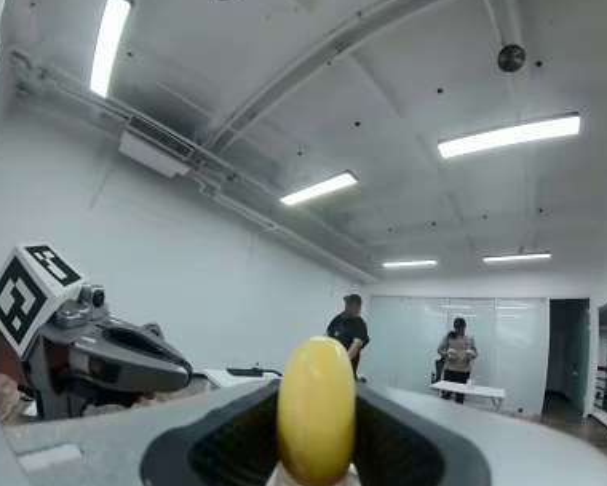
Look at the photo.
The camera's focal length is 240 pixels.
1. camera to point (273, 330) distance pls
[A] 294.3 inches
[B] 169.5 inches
[B] 169.5 inches
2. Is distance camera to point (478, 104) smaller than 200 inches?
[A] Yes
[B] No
[A] Yes
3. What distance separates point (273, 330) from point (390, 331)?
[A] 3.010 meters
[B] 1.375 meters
[A] 3.010 meters
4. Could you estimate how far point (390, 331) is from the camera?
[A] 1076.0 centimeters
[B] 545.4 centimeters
[B] 545.4 centimeters
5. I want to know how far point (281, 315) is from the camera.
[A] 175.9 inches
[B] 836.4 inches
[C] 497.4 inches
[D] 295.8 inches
[A] 175.9 inches
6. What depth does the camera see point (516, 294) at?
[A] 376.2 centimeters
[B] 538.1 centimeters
[A] 376.2 centimeters
